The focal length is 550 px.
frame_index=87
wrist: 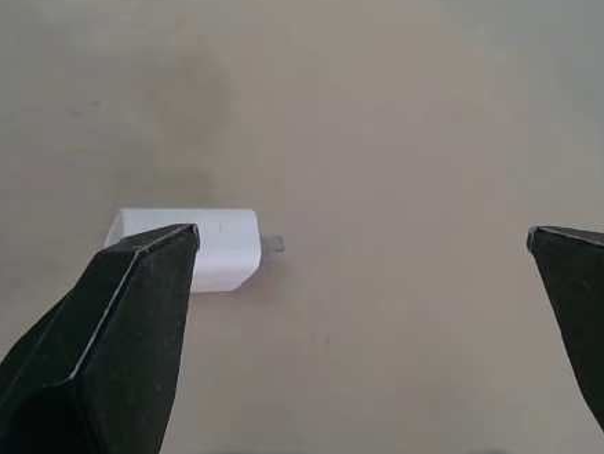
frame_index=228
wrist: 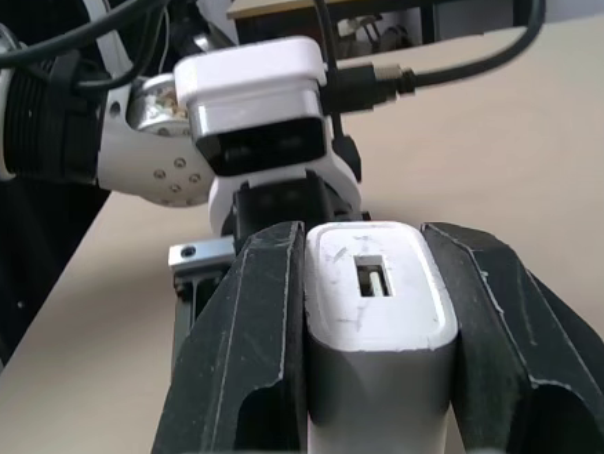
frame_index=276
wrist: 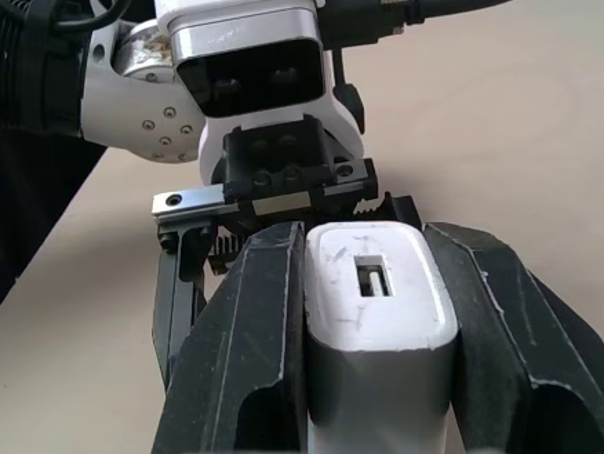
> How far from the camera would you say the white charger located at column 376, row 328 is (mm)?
77 mm.
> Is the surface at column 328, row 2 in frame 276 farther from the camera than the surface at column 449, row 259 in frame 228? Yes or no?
Yes.
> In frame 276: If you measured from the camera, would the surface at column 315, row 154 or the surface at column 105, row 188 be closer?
The surface at column 315, row 154.
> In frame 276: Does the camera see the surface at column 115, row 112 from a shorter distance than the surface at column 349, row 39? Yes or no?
No.
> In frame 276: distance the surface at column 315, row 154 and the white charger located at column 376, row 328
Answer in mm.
115 mm.
